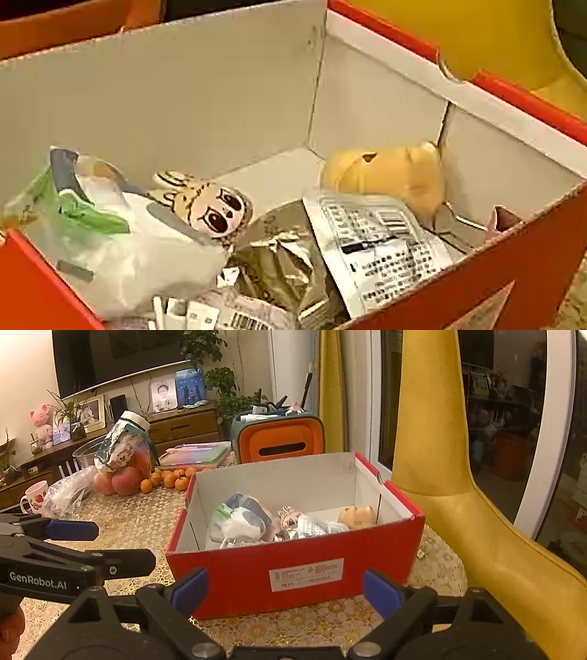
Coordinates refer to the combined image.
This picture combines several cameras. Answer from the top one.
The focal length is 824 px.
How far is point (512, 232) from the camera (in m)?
0.289
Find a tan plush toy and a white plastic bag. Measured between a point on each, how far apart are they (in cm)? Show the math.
Tan plush toy: at (386, 165), depth ≈ 42.1 cm
White plastic bag: at (128, 242), depth ≈ 32.0 cm
Offset in the image plane ≈ 13.1 cm
Depth offset = 42.1 - 32.0 = 10.1 cm
Total distance = √(offset in the image plane² + depth offset²) = √(13.1² + 10.1²) = 16.5 cm
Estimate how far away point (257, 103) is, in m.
0.490
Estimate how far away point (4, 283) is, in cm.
27.6
